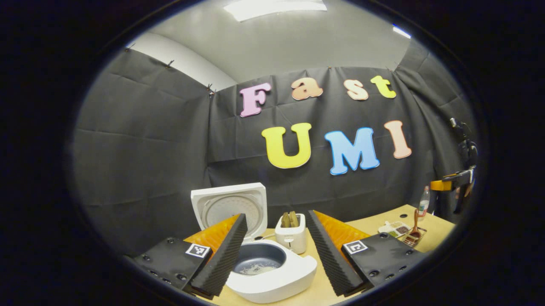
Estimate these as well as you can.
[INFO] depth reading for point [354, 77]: 0.828 meters
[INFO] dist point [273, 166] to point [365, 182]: 0.663 meters
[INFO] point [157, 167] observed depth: 0.643 meters
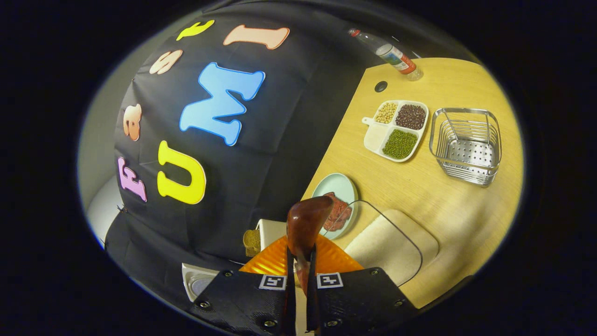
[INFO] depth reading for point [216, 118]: 0.511 meters
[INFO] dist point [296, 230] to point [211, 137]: 0.612 meters
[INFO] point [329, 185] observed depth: 0.466 meters
